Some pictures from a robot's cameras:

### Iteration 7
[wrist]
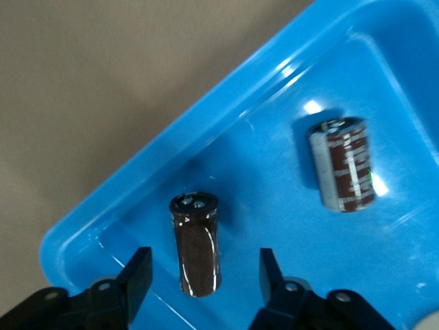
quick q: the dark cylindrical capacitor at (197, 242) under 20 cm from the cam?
Yes.

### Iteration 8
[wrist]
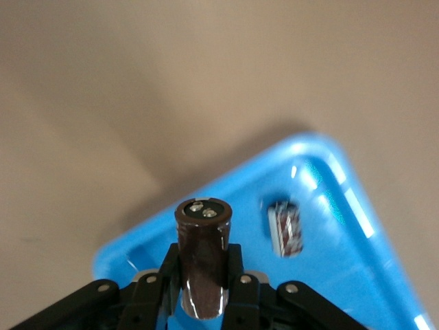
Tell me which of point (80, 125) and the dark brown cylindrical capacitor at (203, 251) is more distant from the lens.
Point (80, 125).
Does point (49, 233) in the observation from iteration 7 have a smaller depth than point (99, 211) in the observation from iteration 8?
Yes.

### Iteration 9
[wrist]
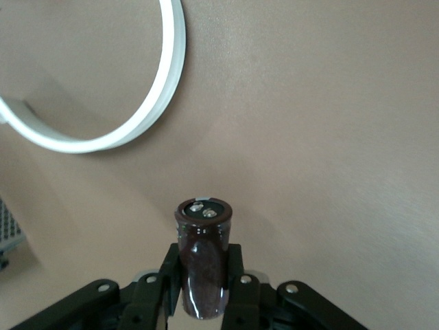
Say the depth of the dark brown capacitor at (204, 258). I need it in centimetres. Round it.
13 cm.

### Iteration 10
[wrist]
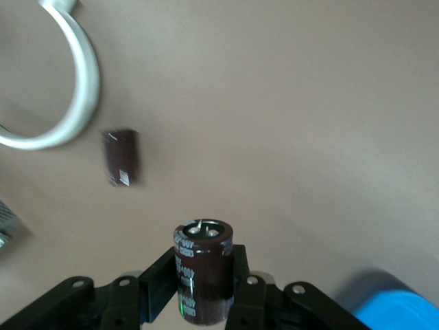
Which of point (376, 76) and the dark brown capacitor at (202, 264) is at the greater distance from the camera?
Point (376, 76).

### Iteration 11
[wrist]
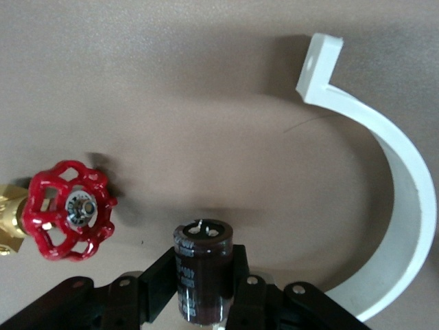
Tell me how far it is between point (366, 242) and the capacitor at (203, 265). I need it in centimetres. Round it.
10 cm.

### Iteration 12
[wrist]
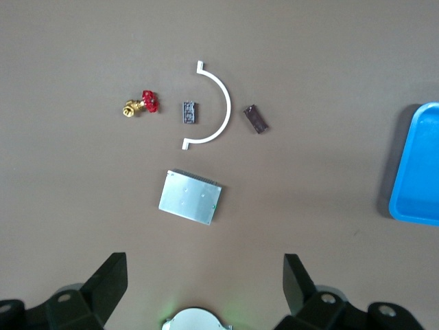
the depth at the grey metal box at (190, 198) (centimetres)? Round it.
62 cm.
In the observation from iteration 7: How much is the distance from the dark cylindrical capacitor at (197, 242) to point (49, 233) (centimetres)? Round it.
9 cm.
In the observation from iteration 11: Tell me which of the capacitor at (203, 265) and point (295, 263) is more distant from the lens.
Point (295, 263).
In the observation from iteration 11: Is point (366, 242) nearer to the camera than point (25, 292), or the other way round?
Point (366, 242).
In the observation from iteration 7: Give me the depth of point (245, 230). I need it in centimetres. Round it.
18 cm.
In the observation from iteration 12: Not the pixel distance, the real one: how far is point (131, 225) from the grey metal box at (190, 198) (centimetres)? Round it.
19 cm.
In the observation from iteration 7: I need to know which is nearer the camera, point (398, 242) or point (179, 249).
Point (179, 249).
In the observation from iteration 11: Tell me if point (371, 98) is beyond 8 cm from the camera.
Yes.
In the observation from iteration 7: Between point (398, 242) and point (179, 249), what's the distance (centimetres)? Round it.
15 cm.
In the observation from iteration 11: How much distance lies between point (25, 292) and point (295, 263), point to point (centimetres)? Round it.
20 cm.
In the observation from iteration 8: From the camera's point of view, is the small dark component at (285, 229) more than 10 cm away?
Yes.
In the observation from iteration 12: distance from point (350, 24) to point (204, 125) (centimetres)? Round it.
38 cm.
